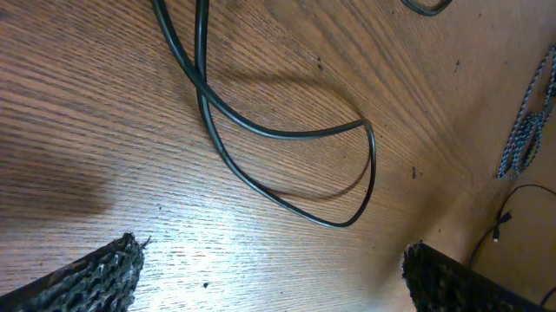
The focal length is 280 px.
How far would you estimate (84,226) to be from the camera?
0.103 m

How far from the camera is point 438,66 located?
9.41 inches

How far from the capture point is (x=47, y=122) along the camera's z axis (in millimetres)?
87

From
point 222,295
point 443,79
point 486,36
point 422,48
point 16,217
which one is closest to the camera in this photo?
point 16,217

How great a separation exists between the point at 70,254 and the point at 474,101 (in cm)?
38.9

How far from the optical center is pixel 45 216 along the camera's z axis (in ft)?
0.310

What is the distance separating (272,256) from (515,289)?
824 mm

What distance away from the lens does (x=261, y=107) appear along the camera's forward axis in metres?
0.137

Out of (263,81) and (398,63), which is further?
(398,63)

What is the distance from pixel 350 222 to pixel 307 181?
46 mm

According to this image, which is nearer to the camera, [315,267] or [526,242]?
[315,267]

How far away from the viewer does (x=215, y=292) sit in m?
0.157

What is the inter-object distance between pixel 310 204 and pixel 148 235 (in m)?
0.100

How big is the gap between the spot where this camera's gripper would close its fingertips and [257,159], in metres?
0.060

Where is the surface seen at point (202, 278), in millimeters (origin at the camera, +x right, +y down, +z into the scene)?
(-40, 64, 147)

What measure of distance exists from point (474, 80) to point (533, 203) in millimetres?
620

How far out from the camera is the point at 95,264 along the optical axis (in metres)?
0.072

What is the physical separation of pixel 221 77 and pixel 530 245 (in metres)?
0.899

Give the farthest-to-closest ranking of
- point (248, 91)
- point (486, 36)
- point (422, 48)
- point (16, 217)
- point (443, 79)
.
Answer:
point (486, 36), point (443, 79), point (422, 48), point (248, 91), point (16, 217)

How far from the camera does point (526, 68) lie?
1.384ft

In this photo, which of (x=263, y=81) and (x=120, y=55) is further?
(x=263, y=81)

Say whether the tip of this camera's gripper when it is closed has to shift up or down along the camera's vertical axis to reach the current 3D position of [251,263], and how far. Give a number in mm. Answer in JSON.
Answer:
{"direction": "down", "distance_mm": 30}

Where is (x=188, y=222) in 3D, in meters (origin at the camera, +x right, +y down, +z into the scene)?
(-0.042, 0.031, 0.131)

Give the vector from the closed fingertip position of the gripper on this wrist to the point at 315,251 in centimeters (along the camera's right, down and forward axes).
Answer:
(2.8, 3.7, 11.3)

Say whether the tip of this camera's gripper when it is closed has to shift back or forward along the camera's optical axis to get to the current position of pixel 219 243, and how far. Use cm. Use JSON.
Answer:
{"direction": "forward", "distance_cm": 5.1}

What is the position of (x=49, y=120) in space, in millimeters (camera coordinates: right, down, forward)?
(-72, -11, 87)

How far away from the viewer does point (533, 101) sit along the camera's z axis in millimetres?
534
